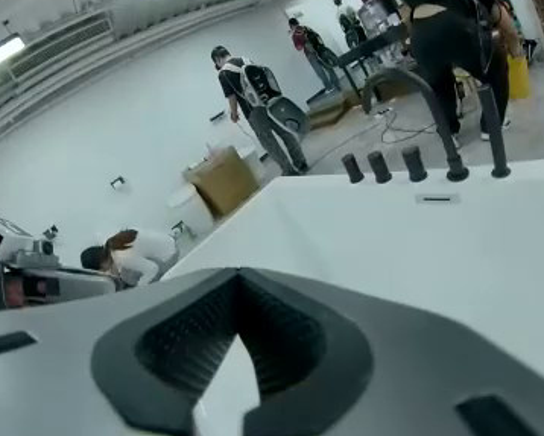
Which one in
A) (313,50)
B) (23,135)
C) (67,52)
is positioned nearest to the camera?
(67,52)

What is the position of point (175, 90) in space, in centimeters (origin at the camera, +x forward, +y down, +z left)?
(268.3, -174.7, 134.2)

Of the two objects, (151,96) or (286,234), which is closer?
(286,234)

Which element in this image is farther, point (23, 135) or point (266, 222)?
point (23, 135)

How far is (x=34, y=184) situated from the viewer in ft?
6.394

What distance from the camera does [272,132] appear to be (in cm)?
209.4

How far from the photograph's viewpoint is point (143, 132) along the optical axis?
2.570m

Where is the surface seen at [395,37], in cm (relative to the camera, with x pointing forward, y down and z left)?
(166.9, -162.0, -127.9)

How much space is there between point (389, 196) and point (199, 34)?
12.239 feet

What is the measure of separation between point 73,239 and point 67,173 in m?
0.831

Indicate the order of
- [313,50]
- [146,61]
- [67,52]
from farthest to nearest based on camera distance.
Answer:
[313,50] > [146,61] > [67,52]

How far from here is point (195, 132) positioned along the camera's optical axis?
2.941 metres

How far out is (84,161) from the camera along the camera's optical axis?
2.244 m

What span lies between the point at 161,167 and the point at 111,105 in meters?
1.090

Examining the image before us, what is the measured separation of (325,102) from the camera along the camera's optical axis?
3328mm

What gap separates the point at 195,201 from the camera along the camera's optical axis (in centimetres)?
233.4

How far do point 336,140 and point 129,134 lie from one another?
2617 mm

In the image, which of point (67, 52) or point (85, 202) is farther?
point (85, 202)

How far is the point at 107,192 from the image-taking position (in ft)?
8.076

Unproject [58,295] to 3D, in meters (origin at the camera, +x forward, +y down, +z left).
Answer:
(0.188, 0.098, 0.216)

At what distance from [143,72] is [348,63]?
271.2 cm

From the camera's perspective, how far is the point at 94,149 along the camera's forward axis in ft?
7.502

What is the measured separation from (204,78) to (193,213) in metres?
2.082
